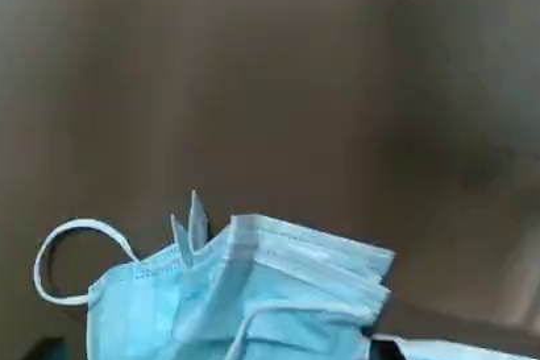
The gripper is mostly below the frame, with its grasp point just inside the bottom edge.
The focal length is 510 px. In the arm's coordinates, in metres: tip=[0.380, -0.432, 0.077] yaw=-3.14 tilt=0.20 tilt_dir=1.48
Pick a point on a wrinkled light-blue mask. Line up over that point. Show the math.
Wrinkled light-blue mask: pixel (227, 339)
Where the gripper would land: (231, 270)
Offset right in the picture ~ -0.003 m
Offset up in the picture ~ -0.033 m
Picture right, in the arm's axes = (cos(yaw), sin(yaw)) = (cos(-3.14), sin(-3.14)) = (-1.000, -0.002)
Picture up, in the arm's axes = (-sin(yaw), cos(yaw)) = (0.002, -1.000)
Move = offset right * picture right + offset up * picture up = -0.003 * (-1.000, -0.002) + (-0.033) * (0.002, -1.000) = (0.003, 0.033) m
Target = tip + move = (0.380, -0.432) + (0.003, 0.033) = (0.383, -0.399) m
Distance to move = sqrt(0.003**2 + 0.033**2) = 0.033 m
Lined up already (within 0.02 m)? 0.033 >= 0.02, so no
